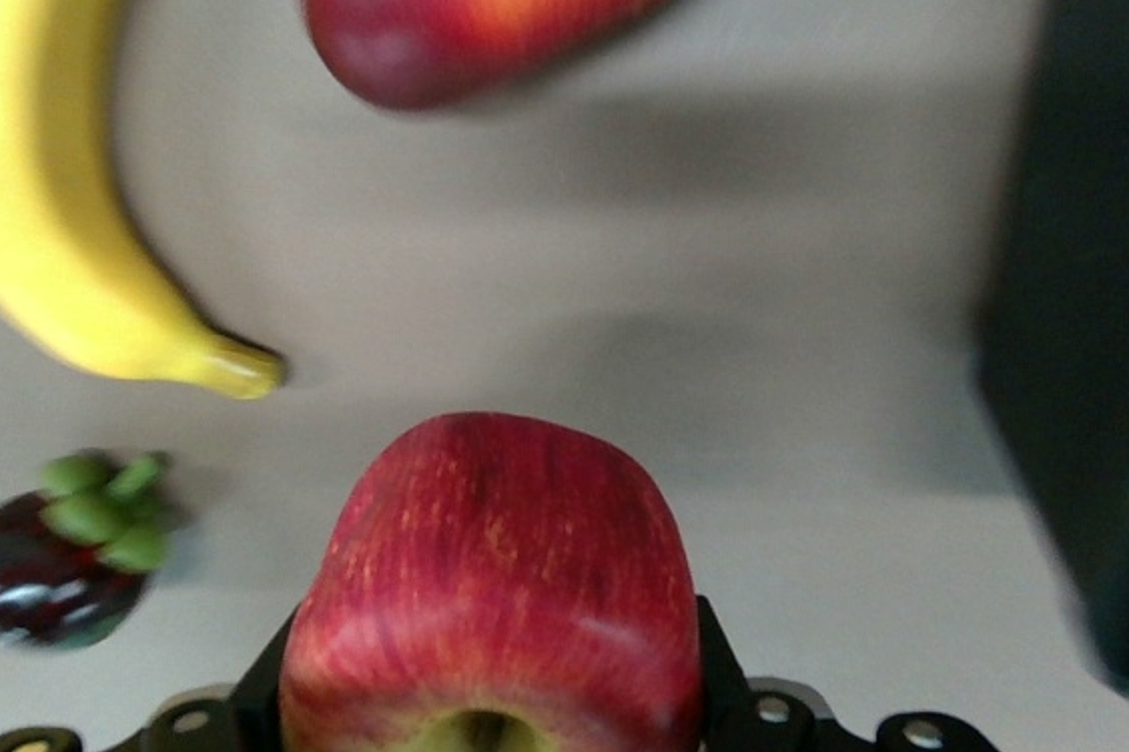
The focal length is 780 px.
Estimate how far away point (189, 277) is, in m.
0.256
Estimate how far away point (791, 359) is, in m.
0.243
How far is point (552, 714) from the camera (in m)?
0.114
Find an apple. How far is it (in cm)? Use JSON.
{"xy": [494, 648], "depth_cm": 11.1}
